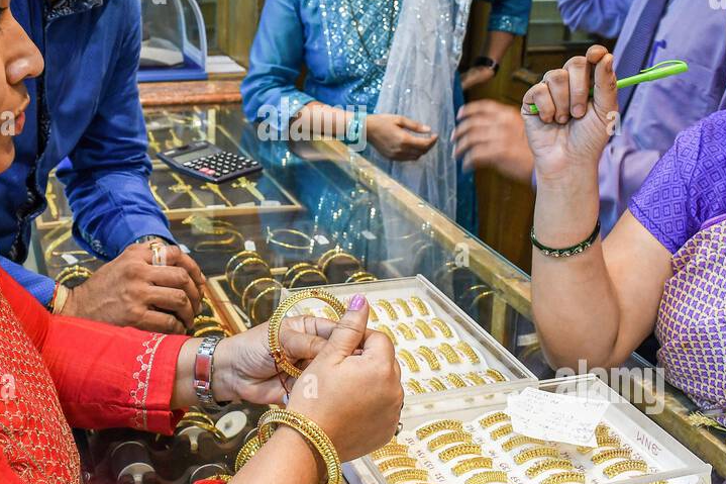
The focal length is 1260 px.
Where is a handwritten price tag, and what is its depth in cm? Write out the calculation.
Pixel: (555, 416)
Edge pixels: (508, 410), (599, 421)
Size in pixels = sqrt((599 - 508)**2 + (421 - 410)**2) = 92 px
Physical size ~ 6.9 cm
Distance from the camera = focal length * physical size / size in pixels = 1260 * 6.9 / 92 = 94.5 cm
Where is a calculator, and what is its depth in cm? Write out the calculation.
Pixel: (210, 163)
Edge pixels: (158, 155), (261, 171)
Size in pixels = sqrt((261 - 158)**2 + (171 - 155)**2) = 104 px
Physical size ~ 14.0 cm
Distance from the camera = focal length * physical size / size in pixels = 1260 * 14.0 / 104 = 169.6 cm
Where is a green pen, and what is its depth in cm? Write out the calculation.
Pixel: (634, 79)
Edge pixels: (522, 111), (689, 66)
Size in pixels = sqrt((689 - 522)**2 + (111 - 66)**2) = 173 px
Physical size ~ 14.2 cm
Distance from the camera = focal length * physical size / size in pixels = 1260 * 14.2 / 173 = 103.4 cm
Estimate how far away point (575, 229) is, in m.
1.044
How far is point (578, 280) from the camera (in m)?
1.043
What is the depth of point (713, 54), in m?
1.396
